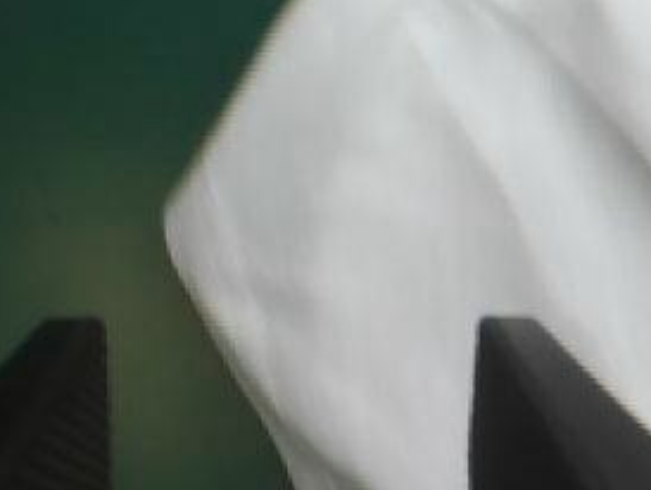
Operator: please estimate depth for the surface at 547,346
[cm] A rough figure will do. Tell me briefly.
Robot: Looks like 11 centimetres.
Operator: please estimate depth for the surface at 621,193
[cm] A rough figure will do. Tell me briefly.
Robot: Looks like 27 centimetres.
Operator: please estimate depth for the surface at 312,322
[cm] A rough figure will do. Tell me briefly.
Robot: Looks like 29 centimetres.
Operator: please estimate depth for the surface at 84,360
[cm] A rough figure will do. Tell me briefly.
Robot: Looks like 11 centimetres.
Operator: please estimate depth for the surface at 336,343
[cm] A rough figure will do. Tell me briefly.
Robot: Looks like 29 centimetres.
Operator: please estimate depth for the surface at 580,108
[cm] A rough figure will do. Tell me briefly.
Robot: Looks like 27 centimetres.
